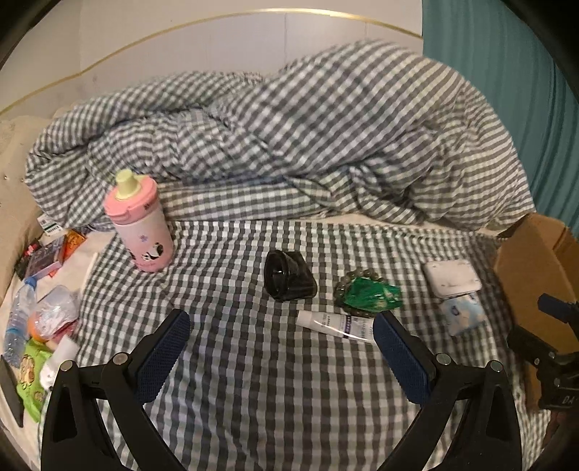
How far does the camera sit from the spot at pixel column 443, row 193 (inches)?
11.8 in or so.

How far is the spot at pixel column 174, row 294 from where the picture was taken (inches)?
The camera is 11.3 in from the spot at pixel column 174, row 294.

Which one is more in the foreground, the spot at pixel column 398, row 121 or the spot at pixel column 142, row 276?
the spot at pixel column 398, row 121

